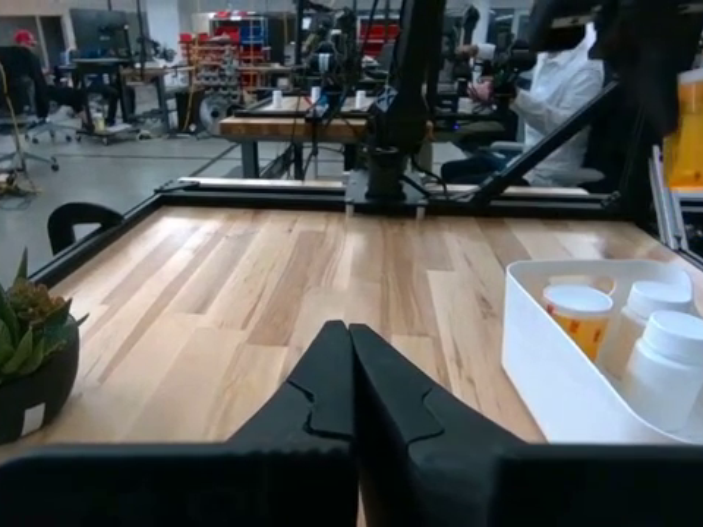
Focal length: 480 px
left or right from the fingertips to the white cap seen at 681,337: right
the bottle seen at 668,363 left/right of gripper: right
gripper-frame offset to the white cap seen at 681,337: 8.6 in right; 3.3 in down; 6.3 in forward
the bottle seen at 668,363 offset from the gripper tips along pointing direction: 6.3 in
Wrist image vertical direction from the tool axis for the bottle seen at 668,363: down
